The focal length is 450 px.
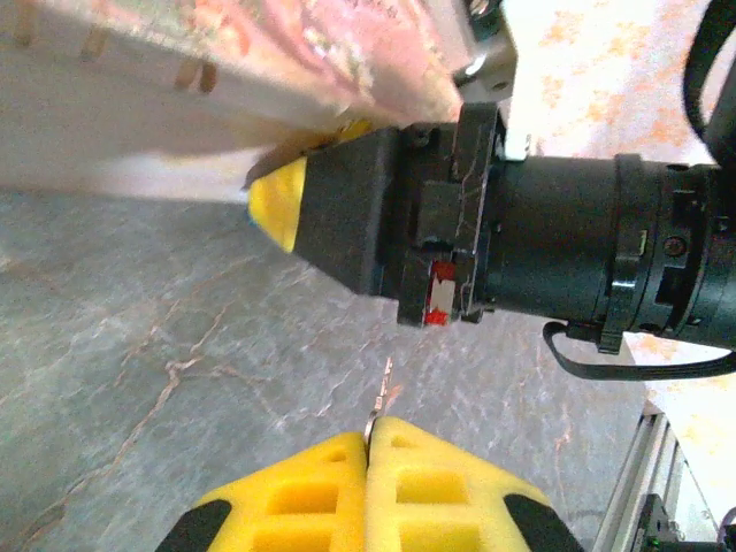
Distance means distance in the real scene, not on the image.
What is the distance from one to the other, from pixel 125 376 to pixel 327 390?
0.312ft

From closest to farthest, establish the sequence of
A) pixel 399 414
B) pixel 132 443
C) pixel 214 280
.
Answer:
pixel 132 443, pixel 214 280, pixel 399 414

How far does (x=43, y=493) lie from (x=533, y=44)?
2.739 feet

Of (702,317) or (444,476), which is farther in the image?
(702,317)

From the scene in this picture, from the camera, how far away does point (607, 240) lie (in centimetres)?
13.3

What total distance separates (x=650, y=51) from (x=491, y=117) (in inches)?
27.30

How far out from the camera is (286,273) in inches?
9.20

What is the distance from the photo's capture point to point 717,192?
12.4cm

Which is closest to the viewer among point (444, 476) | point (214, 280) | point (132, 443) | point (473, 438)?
point (444, 476)

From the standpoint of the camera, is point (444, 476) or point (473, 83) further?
point (473, 83)

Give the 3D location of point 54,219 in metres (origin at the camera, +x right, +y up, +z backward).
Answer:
(-0.112, 0.021, -0.162)

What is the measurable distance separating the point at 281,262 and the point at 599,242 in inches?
5.91

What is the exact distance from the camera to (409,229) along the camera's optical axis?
155mm

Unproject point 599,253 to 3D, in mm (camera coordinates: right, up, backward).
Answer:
(71, 7, -134)

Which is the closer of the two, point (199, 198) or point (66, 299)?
point (66, 299)

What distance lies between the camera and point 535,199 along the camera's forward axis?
140 mm

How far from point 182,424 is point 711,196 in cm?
18.7

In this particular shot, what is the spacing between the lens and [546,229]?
0.139 m

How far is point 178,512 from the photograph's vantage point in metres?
0.158

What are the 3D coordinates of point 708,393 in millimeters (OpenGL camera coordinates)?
(492, -166, -636)

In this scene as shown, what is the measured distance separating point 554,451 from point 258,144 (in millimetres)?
348

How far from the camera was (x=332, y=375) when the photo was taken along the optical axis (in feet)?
0.760

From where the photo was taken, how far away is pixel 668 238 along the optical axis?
0.420ft
